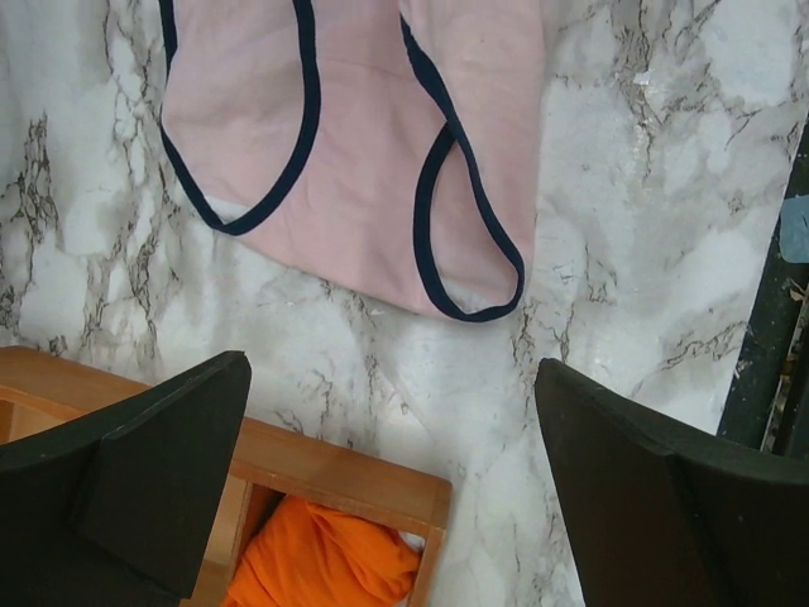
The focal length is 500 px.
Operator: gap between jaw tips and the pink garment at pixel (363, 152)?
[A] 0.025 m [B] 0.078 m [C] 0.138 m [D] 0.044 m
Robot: C
